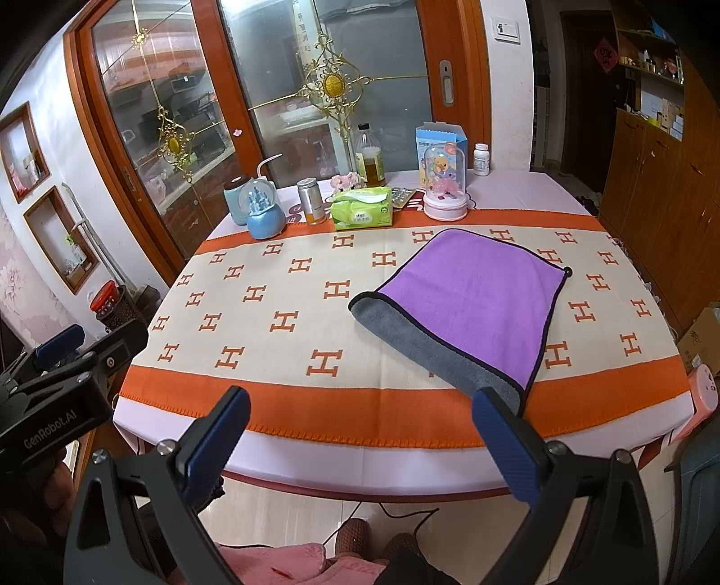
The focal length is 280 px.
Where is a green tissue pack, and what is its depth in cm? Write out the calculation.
Pixel: (362, 209)
Edges: (330, 210), (393, 206)
Size in pixels = √((393 − 330)² + (210 − 206)²) = 63 px
True size ≈ 14.1 cm
Depth = focal length × true size ÷ size in pixels = 280 × 14.1 ÷ 63 = 62.7 cm
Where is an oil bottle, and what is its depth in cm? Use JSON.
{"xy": [369, 157], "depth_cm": 69.8}
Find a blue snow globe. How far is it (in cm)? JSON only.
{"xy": [266, 211], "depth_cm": 63.1}
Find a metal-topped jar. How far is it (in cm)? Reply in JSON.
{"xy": [311, 202], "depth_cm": 63.9}
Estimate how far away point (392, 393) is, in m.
0.35
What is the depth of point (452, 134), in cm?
56.6
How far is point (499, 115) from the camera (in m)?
0.65
